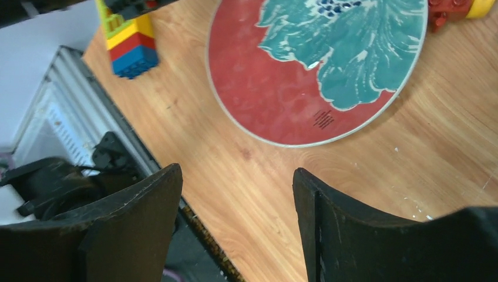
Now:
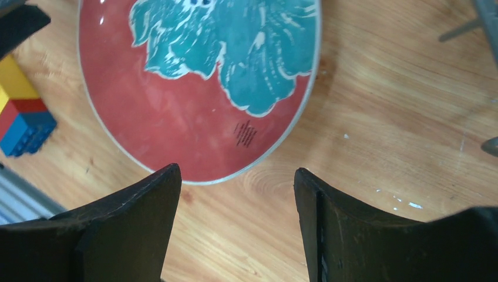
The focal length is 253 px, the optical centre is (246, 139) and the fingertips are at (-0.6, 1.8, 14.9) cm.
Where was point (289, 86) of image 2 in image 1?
[373, 96]
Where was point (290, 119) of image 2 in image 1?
[364, 120]
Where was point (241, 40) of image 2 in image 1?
[347, 51]
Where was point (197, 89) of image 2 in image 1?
[295, 74]
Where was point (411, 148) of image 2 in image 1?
[444, 175]
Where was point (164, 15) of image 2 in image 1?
[292, 12]
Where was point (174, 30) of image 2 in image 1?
[296, 26]
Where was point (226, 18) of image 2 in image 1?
[341, 31]
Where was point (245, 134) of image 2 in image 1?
[323, 119]
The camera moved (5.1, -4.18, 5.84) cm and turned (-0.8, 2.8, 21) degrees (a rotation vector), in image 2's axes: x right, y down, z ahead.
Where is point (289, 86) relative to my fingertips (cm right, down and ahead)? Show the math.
Match in image 1: (373, 96)
Lens distortion: small
With the camera's turn undone = (373, 96) rotated by (0.8, -2.8, -21) degrees = (335, 54)
Parallax in x = 335 - 289 = 46 px
Pixels from centre = 335 - 246 = 89 px
Depth = (focal length × move right - pixels from centre × move ahead) / parallax = (253 × 5.1 - 89 × 5.84) / 46 = (1290.3 - 519.76) / 46 = 770.54 / 46 = 16.8 cm
Right of the camera = (x - centre x) × depth / focal length = (289 - 246) × 16.8 / 253 = 2.9 cm
Down from the camera = (y - centre y) × depth / focal length = (86 - 139) × 16.8 / 253 = -3.5 cm
Offset = (right, down, depth) - fingertips = (2.9, -3.5, 16.8) - (-0.6, 1.8, 14.9) = (3.5, -5.3, 1.9) cm
If I closed now, would that point be between the fingertips? no
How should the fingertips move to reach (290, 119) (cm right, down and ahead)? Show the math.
Match in image 1: (364, 120)
Lens distortion: small
With the camera's turn undone = (364, 120) rotated by (0.8, -2.8, -21) degrees = (335, 79)
Parallax in x = 335 - 290 = 45 px
Pixels from centre = 335 - 246 = 89 px
Depth = (focal length × move right - pixels from centre × move ahead) / parallax = (253 × 5.1 - 89 × 5.84) / 45 = (1290.3 - 519.76) / 45 = 770.54 / 45 = 17.1 cm
Right of the camera = (x - centre x) × depth / focal length = (290 - 246) × 17.1 / 253 = 3.0 cm
Down from the camera = (y - centre y) × depth / focal length = (119 - 139) × 17.1 / 253 = -1.4 cm
Offset = (right, down, depth) - fingertips = (3.0, -1.4, 17.1) - (-0.6, 1.8, 14.9) = (3.6, -3.2, 2.2) cm
If I closed now, would that point be between the fingertips? no
